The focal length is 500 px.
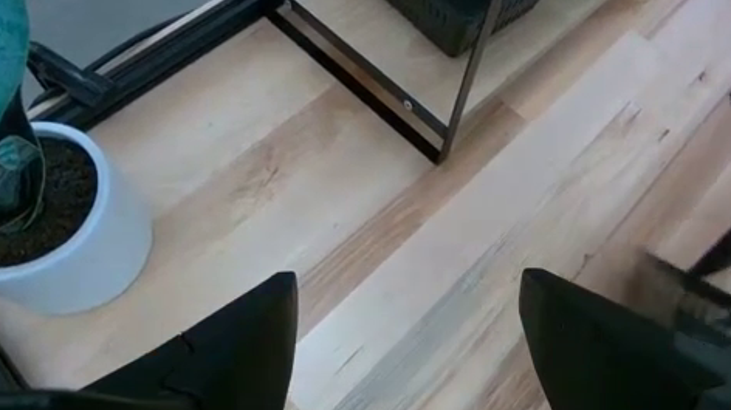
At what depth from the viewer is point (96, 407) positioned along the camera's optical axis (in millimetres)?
41

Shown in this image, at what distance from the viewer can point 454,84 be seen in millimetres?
357

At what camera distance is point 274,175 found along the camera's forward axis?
368 mm

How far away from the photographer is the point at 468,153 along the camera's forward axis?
1.261ft

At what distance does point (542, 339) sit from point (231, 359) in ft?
0.189

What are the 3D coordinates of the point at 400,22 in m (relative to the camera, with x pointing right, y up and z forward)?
(0.026, 0.139, 0.381)

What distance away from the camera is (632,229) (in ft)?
1.194

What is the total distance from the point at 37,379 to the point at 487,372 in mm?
276

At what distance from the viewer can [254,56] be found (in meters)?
0.413

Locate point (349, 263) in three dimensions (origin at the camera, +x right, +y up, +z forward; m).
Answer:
(-0.011, -0.040, 0.342)

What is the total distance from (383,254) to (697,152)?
10.52 inches

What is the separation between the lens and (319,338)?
31.9cm

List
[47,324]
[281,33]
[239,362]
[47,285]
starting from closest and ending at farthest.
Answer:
[239,362] → [47,285] → [47,324] → [281,33]

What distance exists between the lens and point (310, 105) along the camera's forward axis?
395mm

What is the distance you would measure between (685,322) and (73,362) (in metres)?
0.370

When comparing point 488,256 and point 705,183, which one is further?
point 705,183

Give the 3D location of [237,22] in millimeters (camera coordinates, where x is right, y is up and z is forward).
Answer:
(-107, 153, 420)

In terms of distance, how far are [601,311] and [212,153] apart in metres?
0.333

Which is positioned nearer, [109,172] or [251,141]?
[109,172]

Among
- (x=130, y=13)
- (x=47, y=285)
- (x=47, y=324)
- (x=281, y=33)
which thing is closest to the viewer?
(x=47, y=285)

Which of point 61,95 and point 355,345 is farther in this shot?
point 61,95

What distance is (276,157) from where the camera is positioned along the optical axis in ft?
1.228

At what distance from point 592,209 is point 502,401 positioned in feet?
0.512
